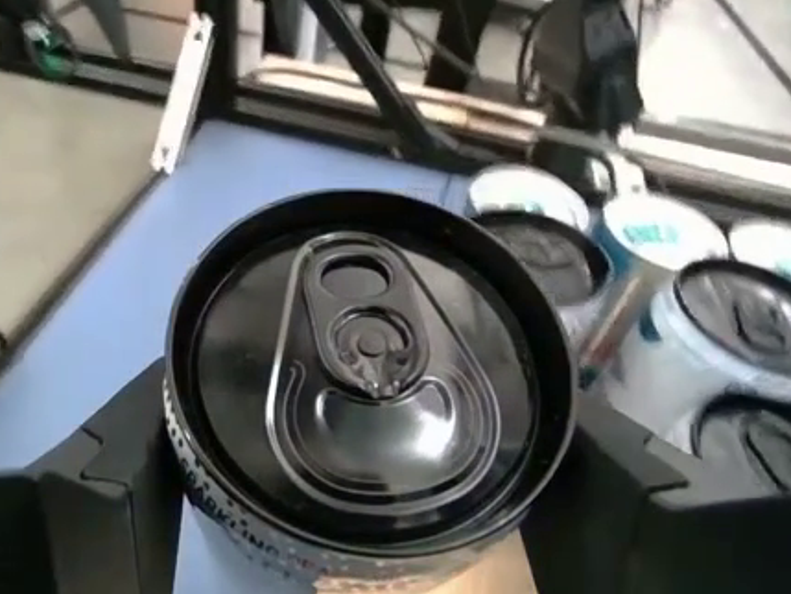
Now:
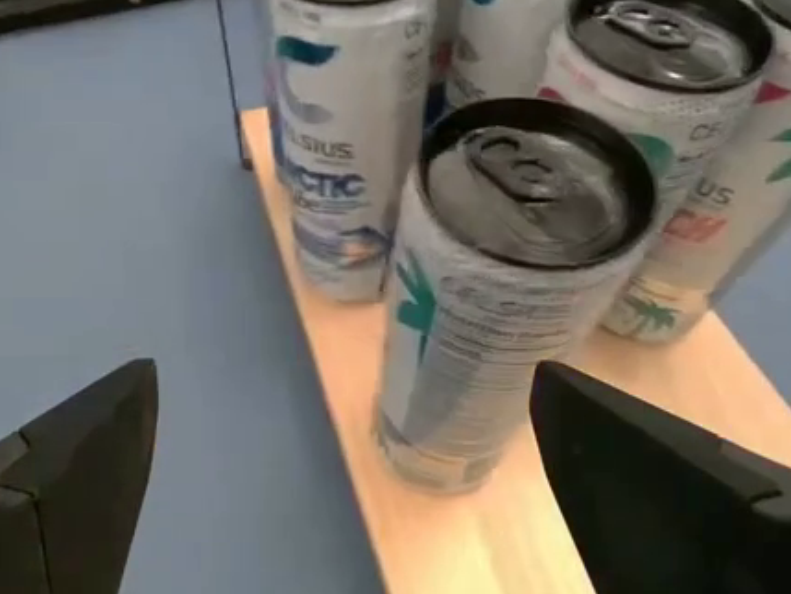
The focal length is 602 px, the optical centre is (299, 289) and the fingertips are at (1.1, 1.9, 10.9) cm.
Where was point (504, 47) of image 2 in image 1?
[650, 392]
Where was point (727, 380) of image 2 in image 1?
out of view
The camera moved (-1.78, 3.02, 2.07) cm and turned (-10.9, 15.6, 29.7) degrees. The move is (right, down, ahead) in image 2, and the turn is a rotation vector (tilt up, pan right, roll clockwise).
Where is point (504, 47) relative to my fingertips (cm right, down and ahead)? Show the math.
Match in image 1: (650, 392)
Lens distortion: small
With the camera's turn undone = (650, 392) rotated by (10.9, -15.6, -29.7) degrees = (441, 147)
Disparity in y = 147 - 47 = 100 px
Pixels from centre = 147 - 289 = -142 px
Depth = (focal length * move down - pixels from centre * move ahead) / disparity = (602 * 3.02 - (-142) * 2.07) / 100 = (1818.04 - (-293.94)) / 100 = 2111.98 / 100 = 21.1 cm
Right of the camera ≈ 7.3 cm
Down from the camera ≈ -8.6 cm
From the fingertips = (right, down, depth) - fingertips = (7.3, -8.6, 21.1) - (1.1, 1.9, 10.9) = (6.2, -10.5, 10.2) cm
Between the fingers? no
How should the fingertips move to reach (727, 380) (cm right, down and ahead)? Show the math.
Match in image 1: out of view, so can't triangulate
Estimated depth ≈ 26.7 cm
Right of the camera ≈ 19.3 cm
Down from the camera ≈ 4.1 cm
From the fingertips = (right, down, depth) - fingertips = (19.3, 4.1, 26.7) - (1.1, 1.9, 10.9) = (18.2, 2.2, 15.8) cm
Between the fingers? no
